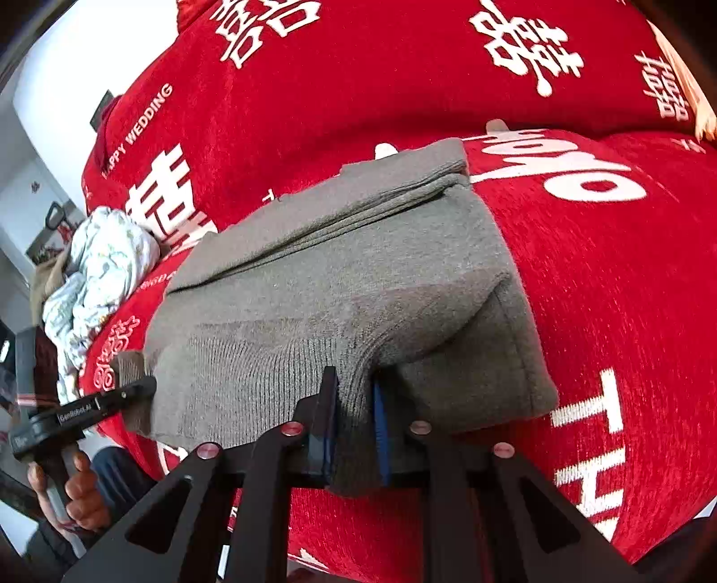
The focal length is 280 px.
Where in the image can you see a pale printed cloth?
[103,269]

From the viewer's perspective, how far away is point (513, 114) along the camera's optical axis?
0.939 feet

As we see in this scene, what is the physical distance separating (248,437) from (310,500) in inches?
1.98

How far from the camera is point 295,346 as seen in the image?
0.486 feet

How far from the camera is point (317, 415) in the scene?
0.086 m

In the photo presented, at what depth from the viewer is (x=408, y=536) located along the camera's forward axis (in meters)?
0.091

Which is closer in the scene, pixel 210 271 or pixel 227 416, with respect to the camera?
pixel 227 416

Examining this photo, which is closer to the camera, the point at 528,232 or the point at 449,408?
the point at 449,408

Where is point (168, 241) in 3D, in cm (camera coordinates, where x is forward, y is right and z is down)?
(65.9, -53.2, -18.8)

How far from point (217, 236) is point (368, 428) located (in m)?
0.402

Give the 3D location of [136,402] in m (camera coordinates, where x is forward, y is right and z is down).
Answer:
(0.195, -0.207, 0.093)

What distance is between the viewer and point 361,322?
4.72 inches

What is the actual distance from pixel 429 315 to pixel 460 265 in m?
0.056

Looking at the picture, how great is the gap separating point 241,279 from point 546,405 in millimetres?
264

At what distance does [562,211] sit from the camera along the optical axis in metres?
0.151

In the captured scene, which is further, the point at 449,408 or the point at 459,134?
the point at 459,134

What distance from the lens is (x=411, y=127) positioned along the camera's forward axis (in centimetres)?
35.6

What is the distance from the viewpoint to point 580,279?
117 millimetres
